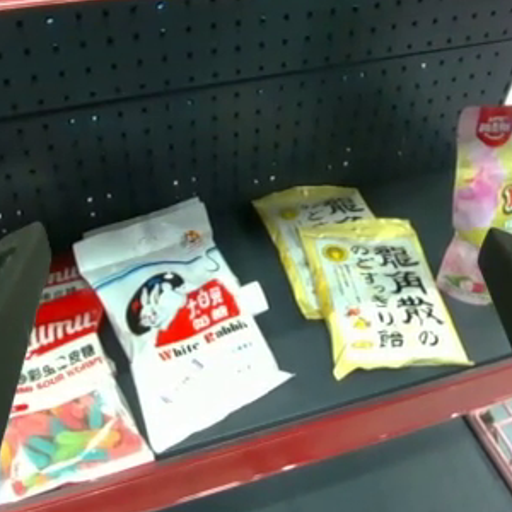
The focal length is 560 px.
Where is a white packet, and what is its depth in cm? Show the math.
Pixel: (152, 267)
Endpoints: (126, 225), (223, 417)
Size in the image = sqrt((223 - 126)**2 + (417 - 225)**2) = 215 px
Actual size ~ 21.5 cm
Depth = focal length * actual size / size in the image = 560 * 21.5 / 215 = 56.0 cm
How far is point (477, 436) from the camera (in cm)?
92.3
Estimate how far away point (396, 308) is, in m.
0.555
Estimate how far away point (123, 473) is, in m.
0.467
